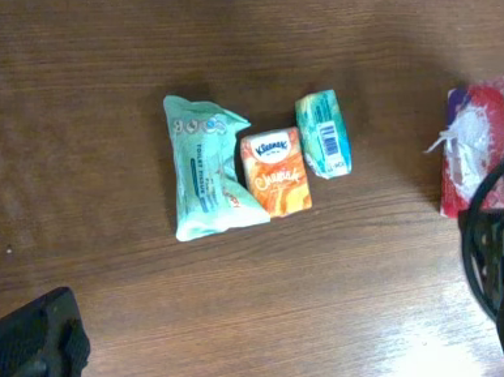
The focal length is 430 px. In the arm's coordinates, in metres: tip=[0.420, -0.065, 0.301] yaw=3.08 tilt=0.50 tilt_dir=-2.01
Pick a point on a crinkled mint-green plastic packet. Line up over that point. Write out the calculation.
Crinkled mint-green plastic packet: pixel (217, 205)
Going straight down, the gripper lands at: (227, 199)
Gap right in the image ≈ -0.008 m
Gap up in the image ≈ -0.004 m
Image right, in the arm's axes = (cos(yaw), sin(yaw)) = (cos(3.08), sin(3.08)) = (-0.998, 0.062)
Image up, in the arm's axes = (-sin(yaw), cos(yaw)) = (-0.062, -0.998)
Move = gap right × image right + gap up × image up = -0.008 × (-0.998, 0.062) + (-0.004) × (-0.062, -0.998) = (0.008, 0.003) m
New position = tip + move = (0.420, -0.065) + (0.008, 0.003) = (0.428, -0.062) m
Length of the move = √(0.008² + 0.003²) = 0.009 m
Lined up before the move (within 0.02 m)? 0.009 < 0.02, so yes
